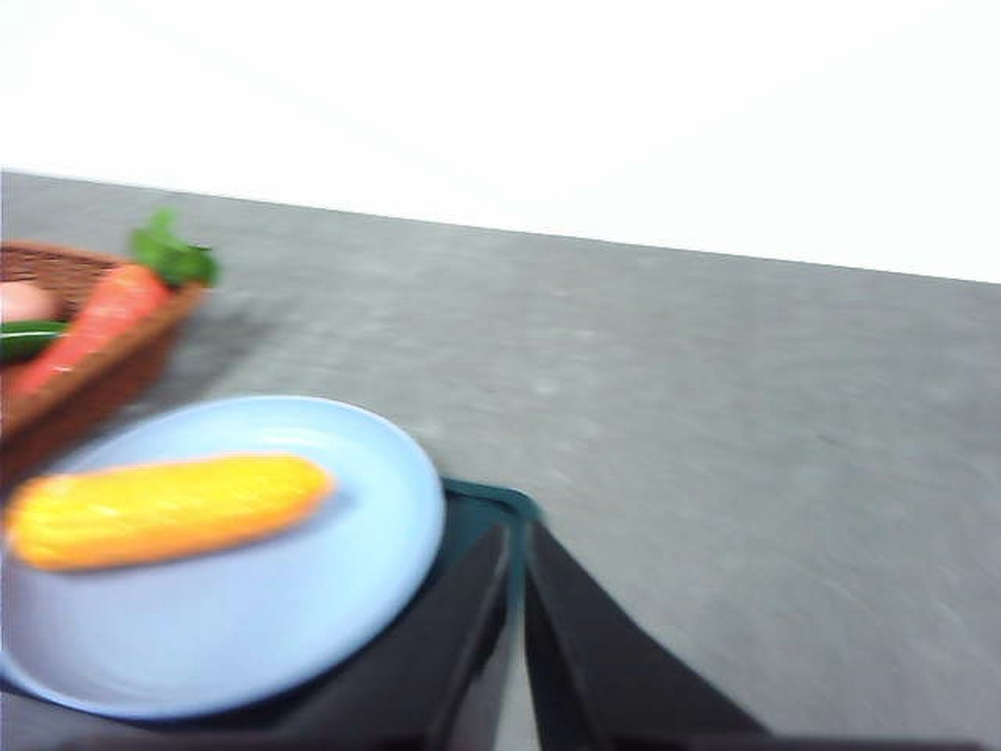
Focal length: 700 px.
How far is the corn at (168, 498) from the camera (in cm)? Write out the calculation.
True size ≈ 4.4 cm
Endpoints: (165, 463), (175, 558)
Apparent size = √((175 - 165)² + (558 - 463)²) = 96 px
Distance from the camera = focal length · true size / apparent size = 700 · 4.4 / 96 = 32.1 cm
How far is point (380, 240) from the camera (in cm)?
68.7
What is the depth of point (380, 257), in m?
0.651
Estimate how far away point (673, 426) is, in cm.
44.8
